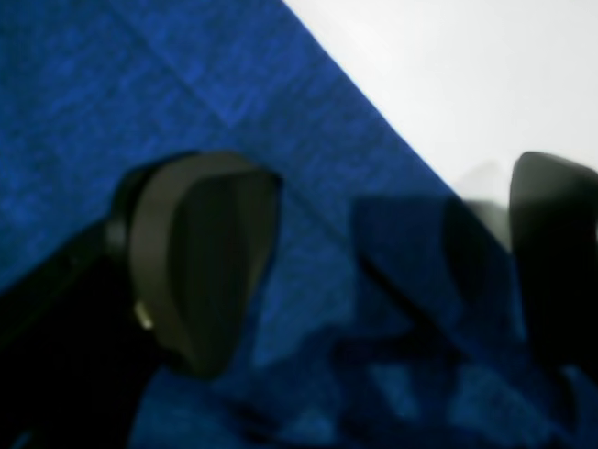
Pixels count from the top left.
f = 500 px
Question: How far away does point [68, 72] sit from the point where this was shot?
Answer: The camera is 13.2 centimetres from point [68, 72].

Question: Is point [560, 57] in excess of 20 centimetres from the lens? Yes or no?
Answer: no

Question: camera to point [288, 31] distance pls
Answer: Maybe 12.1 centimetres.

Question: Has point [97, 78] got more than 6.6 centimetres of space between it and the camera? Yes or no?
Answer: yes

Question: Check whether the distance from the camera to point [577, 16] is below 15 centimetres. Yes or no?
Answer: yes

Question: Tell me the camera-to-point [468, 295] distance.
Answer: 10.8 centimetres.

